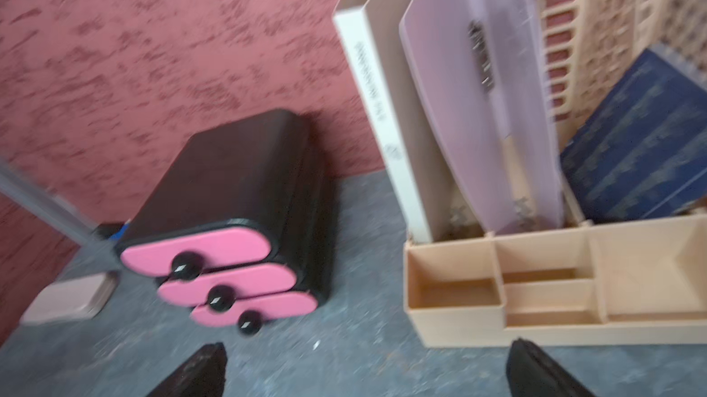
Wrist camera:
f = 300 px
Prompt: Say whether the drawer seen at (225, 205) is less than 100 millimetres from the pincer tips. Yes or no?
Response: No.

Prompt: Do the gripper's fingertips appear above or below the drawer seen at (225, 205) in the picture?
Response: Below.

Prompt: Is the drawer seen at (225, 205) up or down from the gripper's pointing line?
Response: Down.

